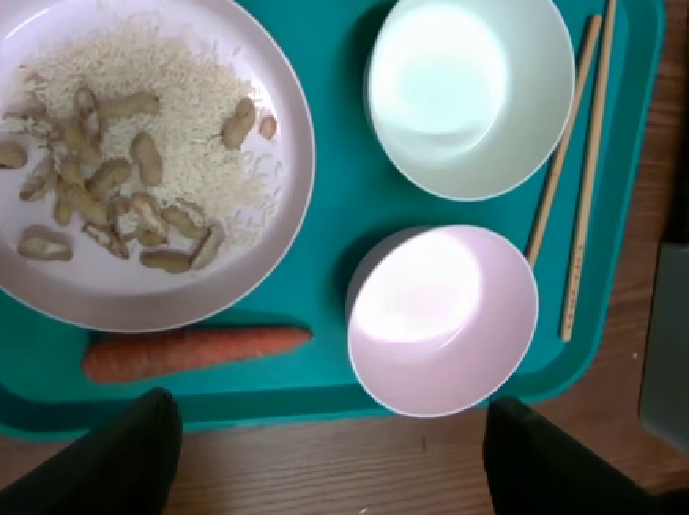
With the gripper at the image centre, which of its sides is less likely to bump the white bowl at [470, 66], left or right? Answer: Left
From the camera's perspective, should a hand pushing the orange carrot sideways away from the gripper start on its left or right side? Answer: Right
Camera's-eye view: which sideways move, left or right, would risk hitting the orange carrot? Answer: Left
